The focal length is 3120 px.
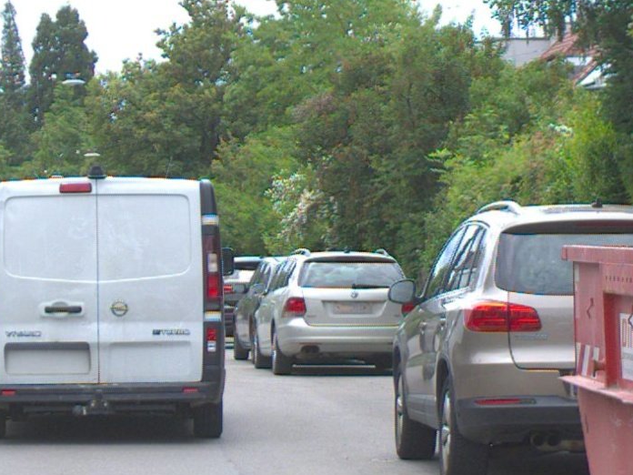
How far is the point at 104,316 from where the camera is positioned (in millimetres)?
21867

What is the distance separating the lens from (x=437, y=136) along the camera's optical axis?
185 feet

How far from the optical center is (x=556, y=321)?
17592mm

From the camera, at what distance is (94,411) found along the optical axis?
71.8 feet

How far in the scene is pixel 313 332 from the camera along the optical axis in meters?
36.3

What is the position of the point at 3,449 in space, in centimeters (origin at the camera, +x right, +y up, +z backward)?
(-225, -152, -2235)

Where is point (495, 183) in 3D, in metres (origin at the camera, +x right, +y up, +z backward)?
(2.71, 0.81, -47.52)

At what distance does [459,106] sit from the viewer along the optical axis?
57103 mm

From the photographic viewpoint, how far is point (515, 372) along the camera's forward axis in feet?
57.6

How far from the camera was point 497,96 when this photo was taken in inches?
2165

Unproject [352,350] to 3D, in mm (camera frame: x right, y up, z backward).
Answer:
(416, -1311, -36316)

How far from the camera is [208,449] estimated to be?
22.3 metres
